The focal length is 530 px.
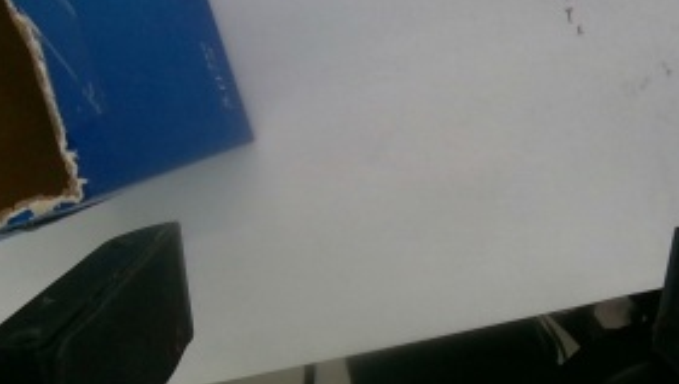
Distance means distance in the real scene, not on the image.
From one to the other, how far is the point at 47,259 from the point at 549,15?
1.053ft

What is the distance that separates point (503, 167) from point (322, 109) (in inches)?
4.15

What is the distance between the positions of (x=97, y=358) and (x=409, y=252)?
246mm

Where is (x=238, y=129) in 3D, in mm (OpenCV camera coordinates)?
(-52, -32, 276)

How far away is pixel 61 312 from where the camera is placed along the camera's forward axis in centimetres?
6.7

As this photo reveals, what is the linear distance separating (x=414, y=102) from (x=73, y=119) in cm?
18.4

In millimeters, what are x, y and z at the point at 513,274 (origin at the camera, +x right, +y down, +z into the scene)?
(102, 48, 299)

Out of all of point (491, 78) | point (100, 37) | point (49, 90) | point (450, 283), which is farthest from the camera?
point (450, 283)

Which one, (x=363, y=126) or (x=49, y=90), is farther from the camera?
(x=363, y=126)

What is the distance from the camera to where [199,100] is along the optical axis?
0.770 ft

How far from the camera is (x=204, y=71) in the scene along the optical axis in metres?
0.249

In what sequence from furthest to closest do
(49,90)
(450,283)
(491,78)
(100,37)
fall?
(450,283), (491,78), (100,37), (49,90)

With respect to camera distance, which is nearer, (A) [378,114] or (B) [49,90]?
(B) [49,90]

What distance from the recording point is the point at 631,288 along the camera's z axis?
0.294 metres

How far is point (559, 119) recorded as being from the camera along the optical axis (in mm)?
281

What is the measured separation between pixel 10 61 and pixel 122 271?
0.230 m

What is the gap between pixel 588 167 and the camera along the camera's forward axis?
0.284 meters

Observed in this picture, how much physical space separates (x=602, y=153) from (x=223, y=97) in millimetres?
205

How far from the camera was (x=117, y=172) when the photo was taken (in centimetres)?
15.6

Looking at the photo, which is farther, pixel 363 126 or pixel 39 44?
pixel 363 126

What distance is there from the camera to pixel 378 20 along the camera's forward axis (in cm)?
28.0

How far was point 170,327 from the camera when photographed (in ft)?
0.297

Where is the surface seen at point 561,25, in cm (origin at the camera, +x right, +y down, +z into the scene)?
(11.7, -8.7, 27.1)
